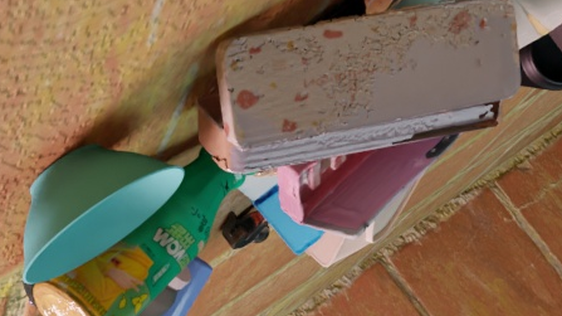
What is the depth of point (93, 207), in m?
0.711
